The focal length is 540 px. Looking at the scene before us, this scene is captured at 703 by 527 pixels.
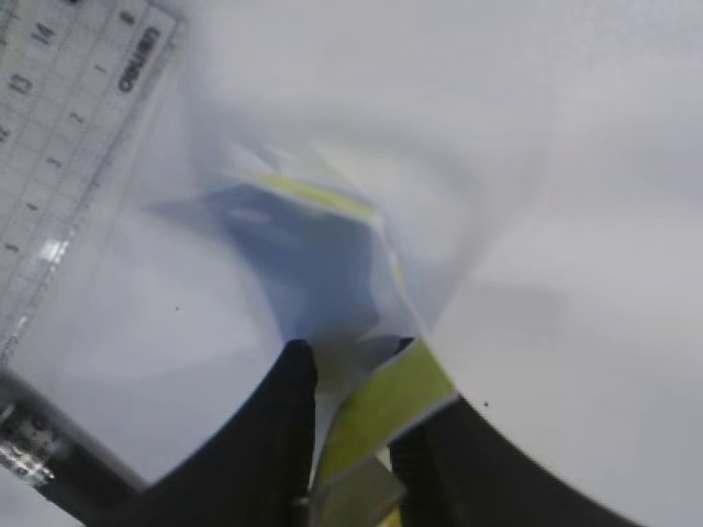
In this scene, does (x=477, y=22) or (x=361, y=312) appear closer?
(x=477, y=22)

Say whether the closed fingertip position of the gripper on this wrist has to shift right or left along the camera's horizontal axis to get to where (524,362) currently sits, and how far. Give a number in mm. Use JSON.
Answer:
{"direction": "right", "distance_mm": 41}

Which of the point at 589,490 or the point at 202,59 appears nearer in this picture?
the point at 202,59

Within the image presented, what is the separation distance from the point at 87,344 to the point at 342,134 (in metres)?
0.08

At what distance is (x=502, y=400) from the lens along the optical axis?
0.13 meters

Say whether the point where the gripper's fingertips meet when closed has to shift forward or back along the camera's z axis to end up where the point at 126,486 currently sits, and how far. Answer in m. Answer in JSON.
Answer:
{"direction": "forward", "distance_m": 0.019}

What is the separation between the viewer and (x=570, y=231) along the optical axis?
0.362ft

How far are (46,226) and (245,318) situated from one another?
0.04 meters

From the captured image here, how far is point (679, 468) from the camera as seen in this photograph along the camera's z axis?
138 millimetres

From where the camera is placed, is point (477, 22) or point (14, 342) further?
point (14, 342)

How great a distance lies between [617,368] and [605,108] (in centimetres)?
6.1

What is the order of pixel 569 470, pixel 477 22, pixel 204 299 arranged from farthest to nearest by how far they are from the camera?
pixel 569 470, pixel 204 299, pixel 477 22

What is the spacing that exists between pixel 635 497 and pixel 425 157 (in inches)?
4.34

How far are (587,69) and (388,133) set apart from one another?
0.121 feet

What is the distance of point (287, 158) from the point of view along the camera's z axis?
10.5 centimetres

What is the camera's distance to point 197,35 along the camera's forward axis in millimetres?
95

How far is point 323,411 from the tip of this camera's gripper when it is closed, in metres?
0.02

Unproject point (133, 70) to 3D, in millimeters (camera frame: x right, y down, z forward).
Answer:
(-39, -31, 97)

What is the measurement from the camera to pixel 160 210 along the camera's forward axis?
10.9cm

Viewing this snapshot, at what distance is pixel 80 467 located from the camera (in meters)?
0.13

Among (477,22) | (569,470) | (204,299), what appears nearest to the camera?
(477,22)

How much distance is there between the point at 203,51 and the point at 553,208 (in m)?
0.07

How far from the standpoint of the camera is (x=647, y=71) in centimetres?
9.7

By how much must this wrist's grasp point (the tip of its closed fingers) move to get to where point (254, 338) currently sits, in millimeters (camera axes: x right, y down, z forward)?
(-21, -4, 2)

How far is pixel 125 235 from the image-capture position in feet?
0.37

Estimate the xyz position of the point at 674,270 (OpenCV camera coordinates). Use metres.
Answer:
(0.067, 0.006, 0.114)

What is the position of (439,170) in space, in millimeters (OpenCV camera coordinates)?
(17, -14, 105)
